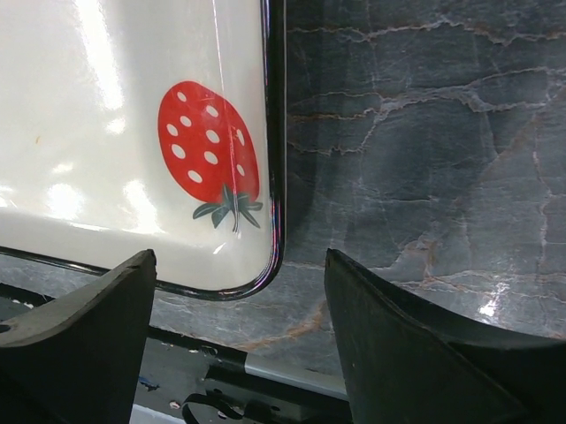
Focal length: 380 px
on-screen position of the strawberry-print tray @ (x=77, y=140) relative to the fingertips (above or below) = above
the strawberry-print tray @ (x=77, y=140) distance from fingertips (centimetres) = 8.6
